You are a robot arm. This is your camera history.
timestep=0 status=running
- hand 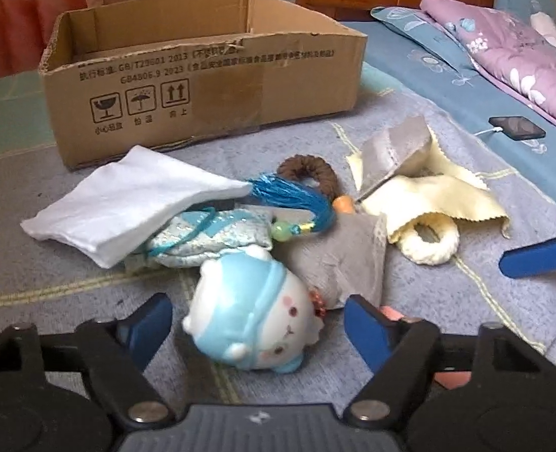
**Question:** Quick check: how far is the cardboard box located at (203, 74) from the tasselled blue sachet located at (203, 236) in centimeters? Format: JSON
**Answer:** {"estimate_cm": 13.7}

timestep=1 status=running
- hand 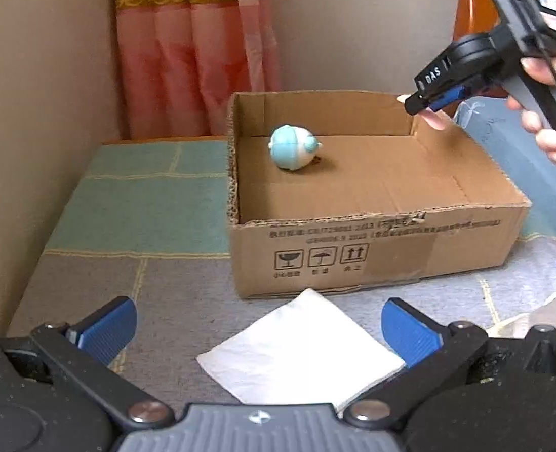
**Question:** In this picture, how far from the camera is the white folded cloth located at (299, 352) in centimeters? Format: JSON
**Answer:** {"estimate_cm": 24.1}

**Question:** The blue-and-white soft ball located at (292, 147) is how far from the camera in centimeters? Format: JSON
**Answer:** {"estimate_cm": 37.7}

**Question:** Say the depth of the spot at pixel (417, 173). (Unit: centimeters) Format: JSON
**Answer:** {"estimate_cm": 41.1}

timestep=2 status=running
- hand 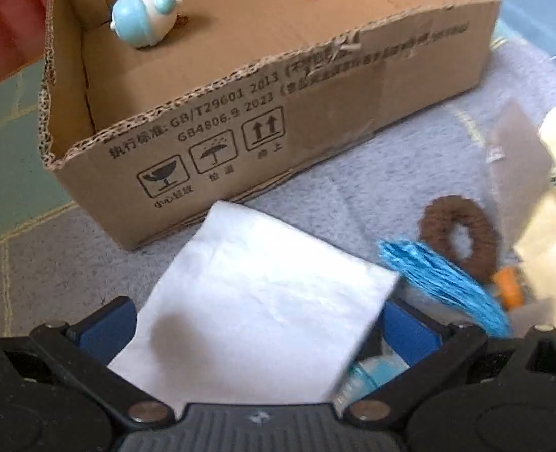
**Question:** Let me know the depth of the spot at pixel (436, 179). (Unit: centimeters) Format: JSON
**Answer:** {"estimate_cm": 19.7}

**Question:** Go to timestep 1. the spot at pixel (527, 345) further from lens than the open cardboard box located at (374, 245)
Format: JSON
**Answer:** {"estimate": false}

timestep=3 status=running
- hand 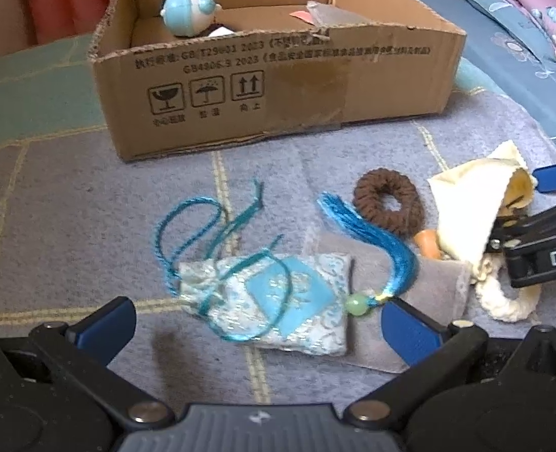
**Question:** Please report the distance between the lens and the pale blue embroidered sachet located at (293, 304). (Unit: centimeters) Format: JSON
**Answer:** {"estimate_cm": 14.4}

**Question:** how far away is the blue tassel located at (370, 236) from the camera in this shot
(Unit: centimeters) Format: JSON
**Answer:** {"estimate_cm": 18.2}

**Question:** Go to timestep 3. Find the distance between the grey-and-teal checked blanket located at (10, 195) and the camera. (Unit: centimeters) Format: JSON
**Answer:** {"estimate_cm": 20.6}

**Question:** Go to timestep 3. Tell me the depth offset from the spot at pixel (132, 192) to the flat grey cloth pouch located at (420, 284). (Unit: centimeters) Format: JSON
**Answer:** {"estimate_cm": -5.4}

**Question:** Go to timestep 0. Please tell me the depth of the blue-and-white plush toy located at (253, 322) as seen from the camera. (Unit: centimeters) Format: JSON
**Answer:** {"estimate_cm": 12.8}

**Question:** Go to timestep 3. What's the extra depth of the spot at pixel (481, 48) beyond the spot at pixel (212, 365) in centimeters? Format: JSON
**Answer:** {"estimate_cm": 54.5}

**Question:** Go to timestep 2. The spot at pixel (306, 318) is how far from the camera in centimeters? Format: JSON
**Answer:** {"estimate_cm": 14.4}

